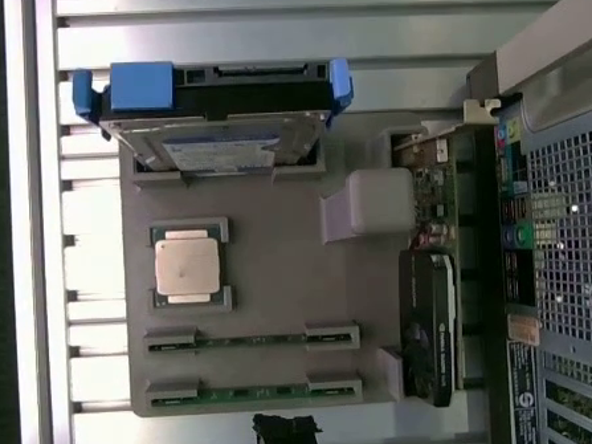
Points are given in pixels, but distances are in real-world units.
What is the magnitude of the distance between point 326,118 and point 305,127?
15 mm

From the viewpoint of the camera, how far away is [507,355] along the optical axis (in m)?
0.372

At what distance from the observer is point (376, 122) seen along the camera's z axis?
15.17 inches

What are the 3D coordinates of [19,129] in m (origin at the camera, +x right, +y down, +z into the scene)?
(-0.200, -0.067, 0.364)

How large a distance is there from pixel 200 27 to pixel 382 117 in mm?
148

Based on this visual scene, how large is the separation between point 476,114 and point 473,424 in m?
0.235

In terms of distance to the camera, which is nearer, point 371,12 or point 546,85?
point 546,85

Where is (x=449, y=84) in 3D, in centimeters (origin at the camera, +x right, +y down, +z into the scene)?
(11.3, -10.2, 39.7)

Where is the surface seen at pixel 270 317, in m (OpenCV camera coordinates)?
(-0.018, 0.067, 0.365)

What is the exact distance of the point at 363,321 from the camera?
14.65 inches

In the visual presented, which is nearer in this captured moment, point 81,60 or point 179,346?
point 179,346

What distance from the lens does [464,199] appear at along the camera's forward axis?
0.391 m

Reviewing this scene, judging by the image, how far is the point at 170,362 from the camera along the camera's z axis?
0.357 metres

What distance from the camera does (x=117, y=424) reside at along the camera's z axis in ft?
1.175

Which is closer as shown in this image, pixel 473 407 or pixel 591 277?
pixel 591 277

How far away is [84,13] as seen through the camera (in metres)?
0.376

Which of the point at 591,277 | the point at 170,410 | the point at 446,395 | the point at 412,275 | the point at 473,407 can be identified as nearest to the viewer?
the point at 591,277

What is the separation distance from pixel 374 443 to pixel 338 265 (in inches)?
5.17

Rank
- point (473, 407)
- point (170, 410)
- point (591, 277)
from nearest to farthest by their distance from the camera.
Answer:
point (591, 277) → point (170, 410) → point (473, 407)

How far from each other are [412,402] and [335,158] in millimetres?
184

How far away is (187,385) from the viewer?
347 millimetres

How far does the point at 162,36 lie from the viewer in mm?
380

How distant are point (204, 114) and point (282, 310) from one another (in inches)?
7.17
